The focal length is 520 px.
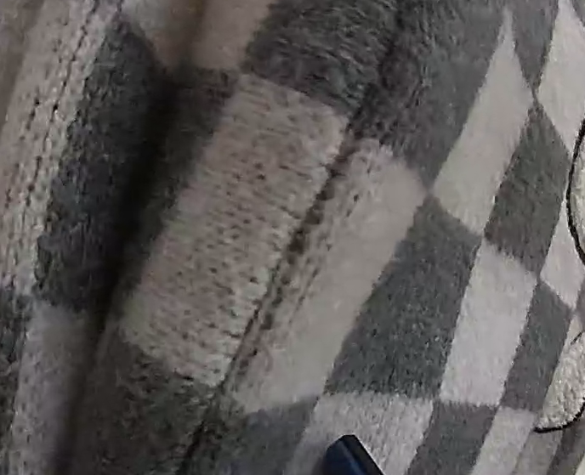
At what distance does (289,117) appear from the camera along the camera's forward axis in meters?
0.077

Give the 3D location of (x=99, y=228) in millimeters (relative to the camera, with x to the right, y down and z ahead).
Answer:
(-31, -2, 80)

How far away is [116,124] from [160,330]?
0.034 meters

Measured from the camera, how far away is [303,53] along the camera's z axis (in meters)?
0.077

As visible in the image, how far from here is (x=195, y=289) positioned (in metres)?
0.077

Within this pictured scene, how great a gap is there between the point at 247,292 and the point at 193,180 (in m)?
0.019

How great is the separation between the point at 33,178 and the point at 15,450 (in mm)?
48

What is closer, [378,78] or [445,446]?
[378,78]

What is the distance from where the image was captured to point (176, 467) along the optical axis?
0.254 feet

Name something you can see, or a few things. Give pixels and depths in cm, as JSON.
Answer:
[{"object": "sweater", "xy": [233, 282], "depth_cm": 7.7}]

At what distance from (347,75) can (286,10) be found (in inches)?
0.54

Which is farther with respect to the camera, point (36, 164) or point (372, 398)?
point (372, 398)

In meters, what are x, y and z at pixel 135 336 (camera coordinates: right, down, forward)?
(-0.025, 0.015, 0.078)

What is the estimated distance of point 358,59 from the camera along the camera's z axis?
0.260 feet

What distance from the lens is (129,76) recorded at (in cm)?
8.1

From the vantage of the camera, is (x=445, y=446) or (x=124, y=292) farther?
(x=445, y=446)

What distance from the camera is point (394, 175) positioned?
0.280ft

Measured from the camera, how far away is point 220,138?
79mm
